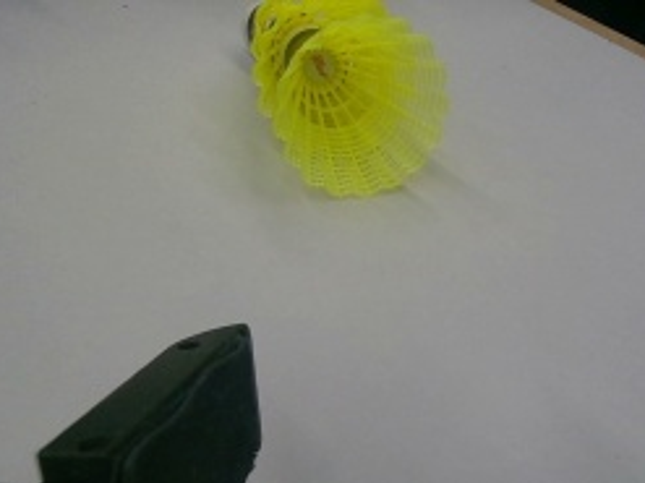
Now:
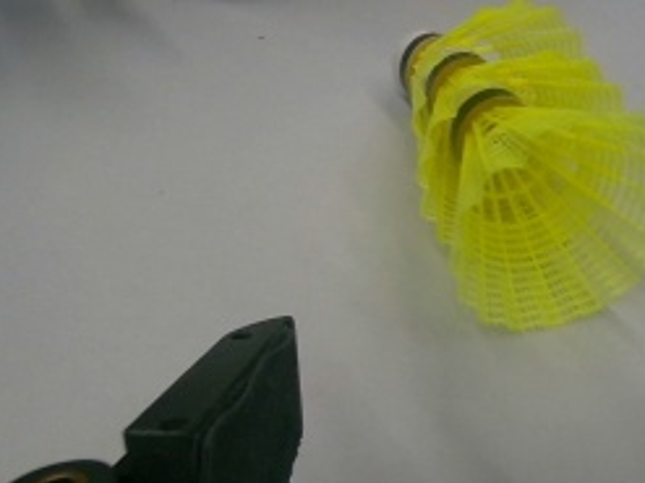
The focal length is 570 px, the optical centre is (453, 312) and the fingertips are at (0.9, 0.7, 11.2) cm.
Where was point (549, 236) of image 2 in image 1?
[362, 137]
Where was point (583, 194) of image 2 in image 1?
[385, 106]
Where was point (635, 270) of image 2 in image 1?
[422, 155]
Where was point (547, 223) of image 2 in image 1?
[360, 128]
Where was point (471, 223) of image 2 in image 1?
[298, 118]
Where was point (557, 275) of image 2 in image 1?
[367, 164]
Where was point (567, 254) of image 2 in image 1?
[375, 149]
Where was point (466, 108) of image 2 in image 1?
[293, 45]
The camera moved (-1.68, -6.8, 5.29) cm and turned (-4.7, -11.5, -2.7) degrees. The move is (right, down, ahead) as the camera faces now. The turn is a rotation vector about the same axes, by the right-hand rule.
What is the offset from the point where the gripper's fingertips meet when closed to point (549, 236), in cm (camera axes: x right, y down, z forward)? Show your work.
Match in image 1: (362, 137)
Lens distortion: small
Without the rotation = (362, 137) rotated by (4.7, 11.5, 2.7) degrees = (486, 85)
Parallax in y = 85 - 236 = -151 px
Pixels from centre = 85 - 312 = -227 px
Depth = (focal length * move down - pixels from centre * move ahead) / parallax = (570 * (-6.8) - (-227) * 5.29) / (-151) = (-3876 - (-1200.83)) / (-151) = -2675.17 / (-151) = 17.7 cm
Right of the camera = (x - centre x) * depth / focal length = (549 - 453) * 17.7 / 570 = 3.0 cm
Down from the camera = (y - centre y) * depth / focal length = (236 - 312) * 17.7 / 570 = -2.4 cm
Offset = (right, down, depth) - fingertips = (3.0, -2.4, 17.7) - (0.9, 0.7, 11.2) = (2.1, -3.1, 6.5) cm
Between the fingers? no
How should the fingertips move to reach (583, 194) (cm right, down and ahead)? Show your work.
Match in image 1: (385, 106)
Lens distortion: small
Without the rotation = (385, 106) rotated by (4.7, 11.5, 2.7) degrees = (511, 51)
Parallax in y = 51 - 194 = -143 px
Pixels from centre = 51 - 312 = -261 px
Depth = (focal length * move down - pixels from centre * move ahead) / parallax = (570 * (-6.8) - (-261) * 5.29) / (-143) = (-3876 - (-1380.69)) / (-143) = -2495.31 / (-143) = 17.4 cm
Right of the camera = (x - centre x) * depth / focal length = (583 - 453) * 17.4 / 570 = 4.0 cm
Down from the camera = (y - centre y) * depth / focal length = (194 - 312) * 17.4 / 570 = -3.6 cm
Offset = (right, down, depth) - fingertips = (4.0, -3.6, 17.4) - (0.9, 0.7, 11.2) = (3.1, -4.3, 6.2) cm
Between the fingers? no
